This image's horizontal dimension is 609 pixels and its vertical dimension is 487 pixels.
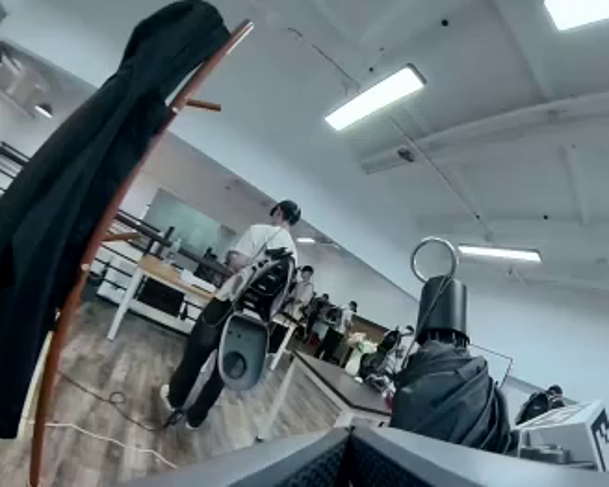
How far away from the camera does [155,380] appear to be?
2013 mm

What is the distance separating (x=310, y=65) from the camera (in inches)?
124.00

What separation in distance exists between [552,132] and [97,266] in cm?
503.4

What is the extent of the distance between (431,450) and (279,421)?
271.5 cm

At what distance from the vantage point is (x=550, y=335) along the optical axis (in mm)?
3147

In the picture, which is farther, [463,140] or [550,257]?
[550,257]

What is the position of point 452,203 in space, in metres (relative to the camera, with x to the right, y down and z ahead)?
(2.236, -0.673, 3.980)

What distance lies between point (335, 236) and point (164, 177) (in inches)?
109.02

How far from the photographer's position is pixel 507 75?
2.058 m

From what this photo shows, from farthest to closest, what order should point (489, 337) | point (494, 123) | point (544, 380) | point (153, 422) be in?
point (489, 337)
point (544, 380)
point (494, 123)
point (153, 422)

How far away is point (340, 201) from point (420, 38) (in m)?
2.502

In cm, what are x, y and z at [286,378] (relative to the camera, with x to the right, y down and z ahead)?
(-15.7, 103.5, 201.8)

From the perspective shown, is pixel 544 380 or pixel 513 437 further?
pixel 544 380

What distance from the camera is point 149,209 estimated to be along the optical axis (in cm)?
413.3

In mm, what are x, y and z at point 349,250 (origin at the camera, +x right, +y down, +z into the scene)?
(728, 96, 4493)

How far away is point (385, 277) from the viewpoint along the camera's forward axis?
4813 mm

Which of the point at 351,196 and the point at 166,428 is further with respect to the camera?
the point at 351,196

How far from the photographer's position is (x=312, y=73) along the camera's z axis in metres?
3.253

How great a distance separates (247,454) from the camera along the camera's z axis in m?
0.075

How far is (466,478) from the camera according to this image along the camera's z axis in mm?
50

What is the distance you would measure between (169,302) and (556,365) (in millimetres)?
5496

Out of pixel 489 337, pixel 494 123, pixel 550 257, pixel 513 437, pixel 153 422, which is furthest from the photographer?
pixel 489 337

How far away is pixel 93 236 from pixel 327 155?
3.889 m
